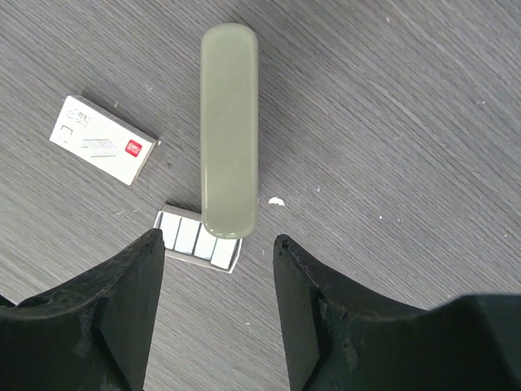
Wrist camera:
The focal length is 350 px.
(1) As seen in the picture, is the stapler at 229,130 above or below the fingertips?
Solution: above
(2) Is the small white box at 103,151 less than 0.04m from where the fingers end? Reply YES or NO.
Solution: NO
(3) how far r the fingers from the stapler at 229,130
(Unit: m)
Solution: 0.055m
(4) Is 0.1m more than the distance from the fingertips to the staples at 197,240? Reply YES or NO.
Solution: YES
